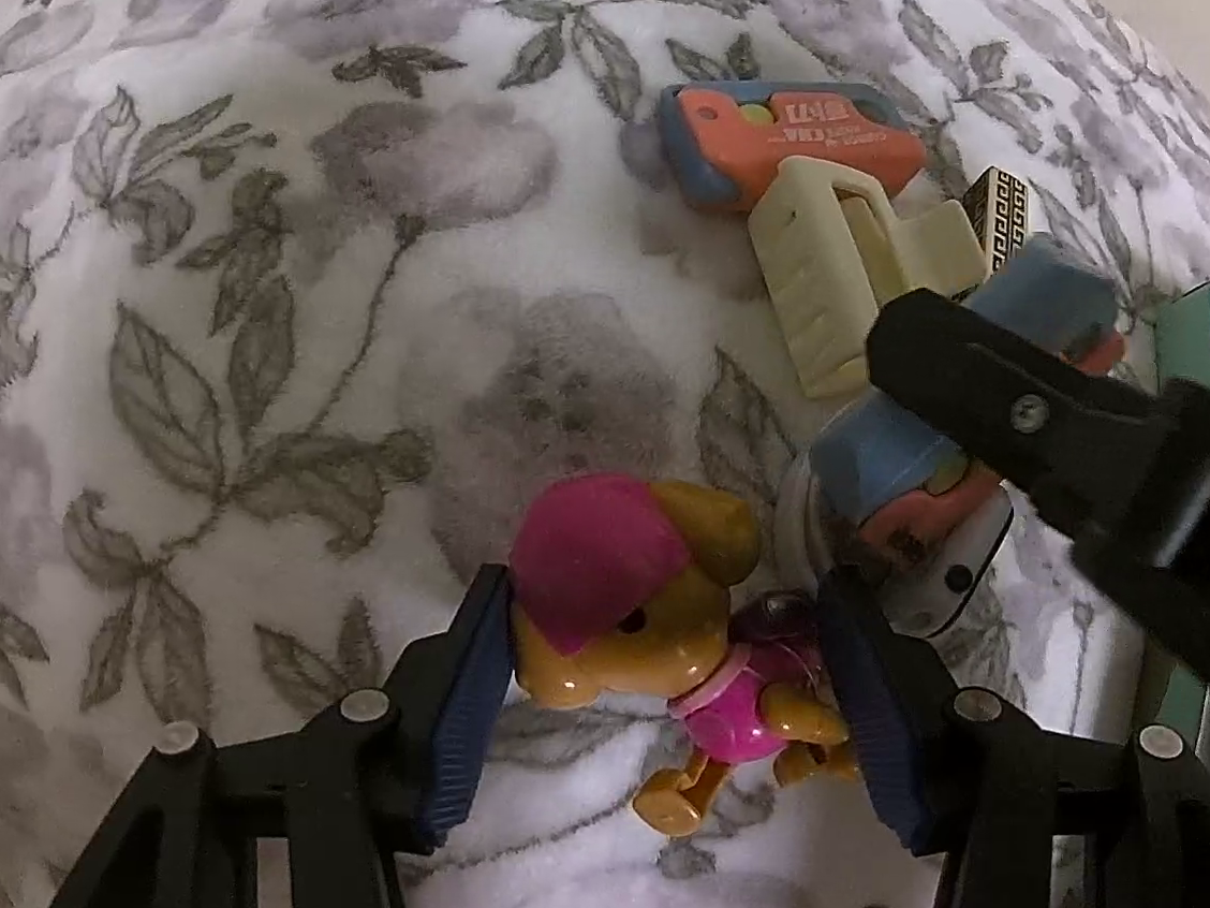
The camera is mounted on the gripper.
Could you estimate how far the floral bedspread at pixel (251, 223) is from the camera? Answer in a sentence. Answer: Relative to the camera, the floral bedspread sits at a depth of 13.9 cm.
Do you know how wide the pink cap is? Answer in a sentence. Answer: The real-world width of the pink cap is close to 2.9 cm.
